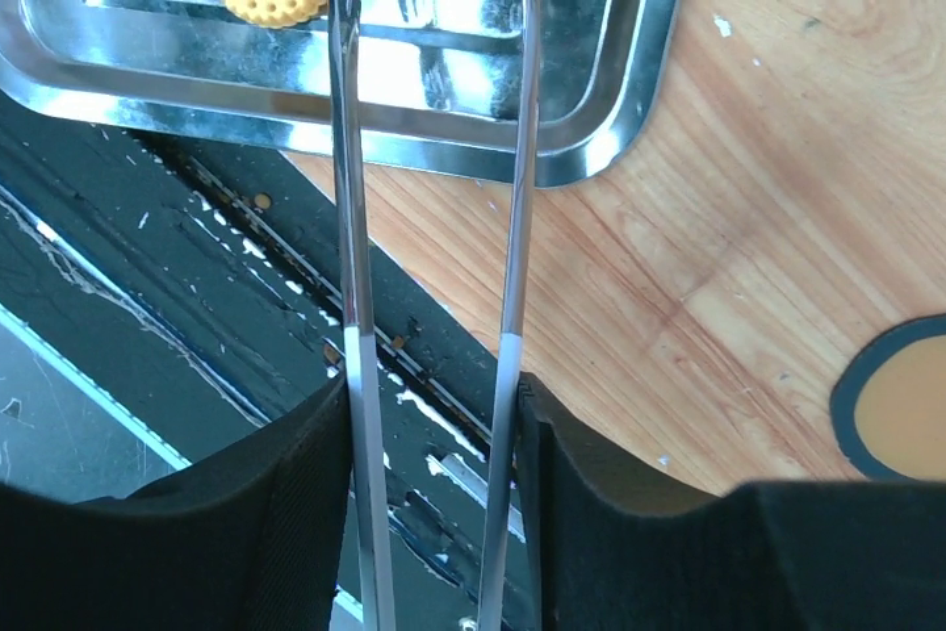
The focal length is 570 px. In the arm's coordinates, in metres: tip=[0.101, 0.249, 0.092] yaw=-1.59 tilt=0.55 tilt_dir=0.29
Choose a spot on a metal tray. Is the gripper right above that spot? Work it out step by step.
Metal tray: pixel (143, 65)
Spot straight below the gripper: (483, 292)
Error right in the picture ≈ -0.134 m
Error up in the picture ≈ 0.084 m
Picture right, in the arm's axes = (cos(yaw), sin(yaw)) = (cos(-1.59), sin(-1.59)) = (-0.019, -1.000)
Picture up, in the arm's axes = (-sin(yaw), cos(yaw)) = (1.000, -0.019)
Move = error right × picture right + error up × picture up = -0.134 × (-0.019, -1.000) + 0.084 × (1.000, -0.019) = (0.087, 0.132) m
Goal = tip + move = (0.101, 0.249) + (0.087, 0.132) = (0.188, 0.381) m
Length of the move = √(0.087² + 0.132²) = 0.158 m
Lined up (within 0.02 m)? 0.158 ≥ 0.02, so no
